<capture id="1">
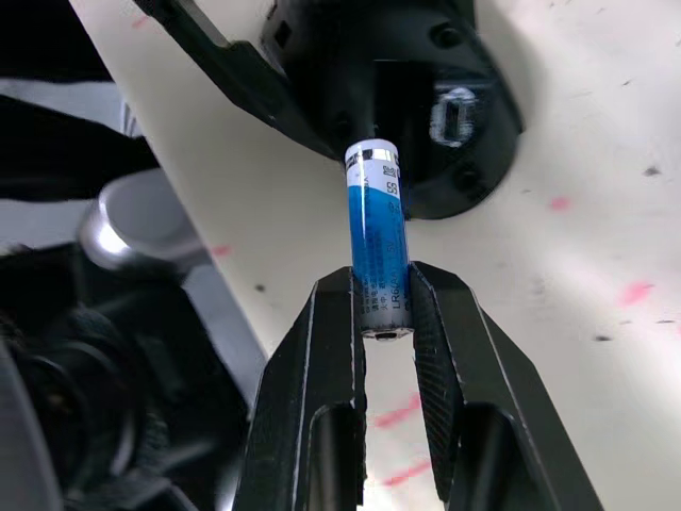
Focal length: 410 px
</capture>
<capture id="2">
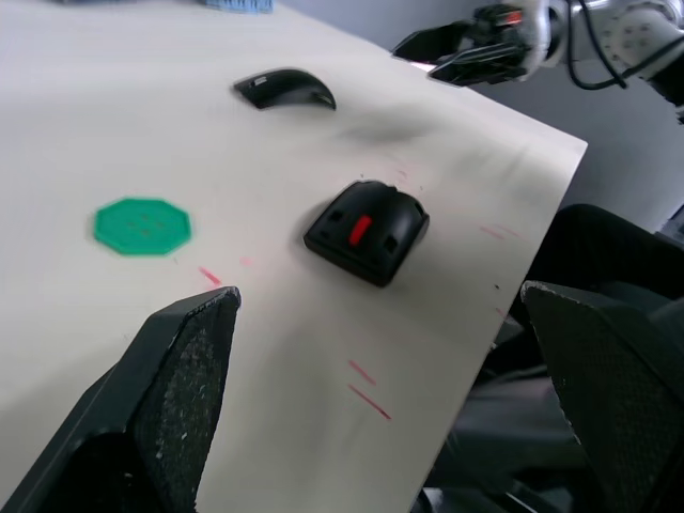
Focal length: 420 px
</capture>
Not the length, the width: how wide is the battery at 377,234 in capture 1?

13 millimeters

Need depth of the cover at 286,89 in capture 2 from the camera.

419 millimeters

